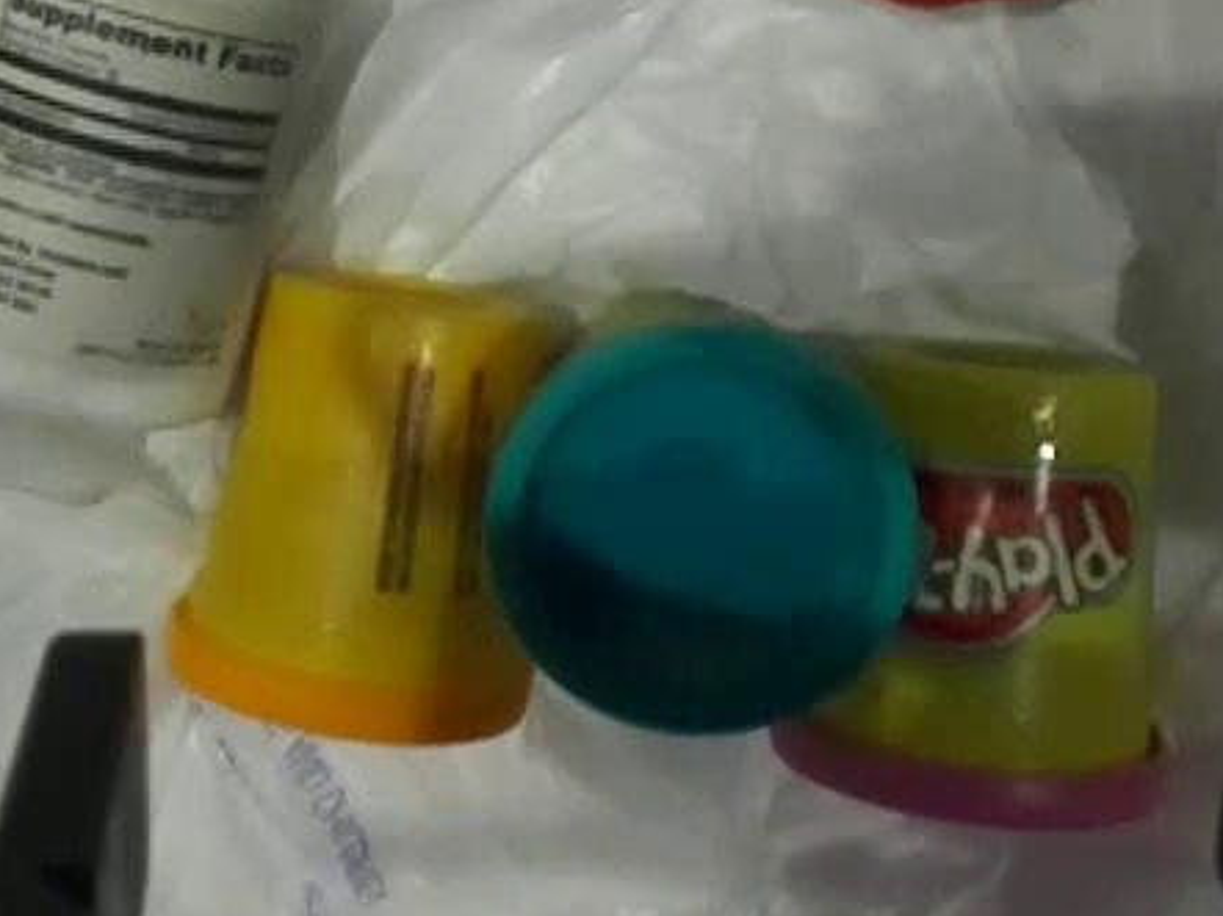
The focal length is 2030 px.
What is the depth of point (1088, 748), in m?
0.25
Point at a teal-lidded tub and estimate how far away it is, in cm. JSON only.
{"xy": [701, 524], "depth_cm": 24.3}
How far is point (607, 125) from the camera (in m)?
0.28
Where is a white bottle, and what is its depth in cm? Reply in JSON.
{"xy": [112, 164], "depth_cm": 24.5}
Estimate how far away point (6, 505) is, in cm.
29.8
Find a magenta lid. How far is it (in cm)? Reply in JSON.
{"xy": [978, 781], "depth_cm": 25.3}
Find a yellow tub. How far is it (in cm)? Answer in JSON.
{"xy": [380, 485], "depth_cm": 25.9}
